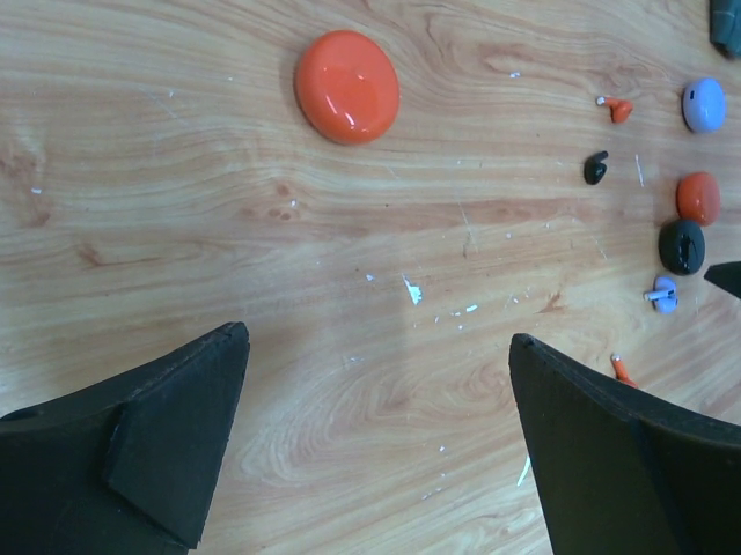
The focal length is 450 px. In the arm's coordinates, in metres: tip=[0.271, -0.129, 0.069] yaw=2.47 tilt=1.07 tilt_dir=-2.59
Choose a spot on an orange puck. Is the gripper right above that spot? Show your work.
Orange puck: at (345, 75)
Spot straight below the gripper: (301, 332)
Error right in the image ≈ 0.004 m
Error up in the image ≈ 0.111 m
Image right, in the arm's axes = (cos(yaw), sin(yaw)) = (cos(2.47), sin(2.47)) = (-0.783, 0.622)
Image up, in the arm's axes = (-sin(yaw), cos(yaw)) = (-0.622, -0.783)
Move = error right * image right + error up * image up = 0.004 * (-0.783, 0.622) + 0.111 * (-0.622, -0.783) = (-0.072, -0.084) m
Goal = tip + move = (0.271, -0.129) + (-0.072, -0.084) = (0.199, -0.213) m
Distance to move = sqrt((-0.072)^2 + (-0.084)^2) = 0.111 m
Lined up (within 0.02 m)? 0.111 >= 0.02, so no
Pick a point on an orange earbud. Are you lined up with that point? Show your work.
Orange earbud: at (621, 109)
Spot straight below the gripper: (301, 332)
Error right in the image ≈ 0.243 m
Error up in the image ≈ 0.171 m
Image right, in the arm's axes = (cos(yaw), sin(yaw)) = (cos(2.47), sin(2.47)) = (-0.783, 0.622)
Image up, in the arm's axes = (-sin(yaw), cos(yaw)) = (-0.622, -0.783)
Move = error right * image right + error up * image up = 0.243 * (-0.783, 0.622) + 0.171 * (-0.622, -0.783) = (-0.297, 0.017) m
Goal = tip + move = (0.271, -0.129) + (-0.297, 0.017) = (-0.026, -0.112) m
Distance to move = sqrt((-0.297)^2 + 0.017^2) = 0.297 m
Lined up (within 0.02 m)? 0.297 >= 0.02, so no
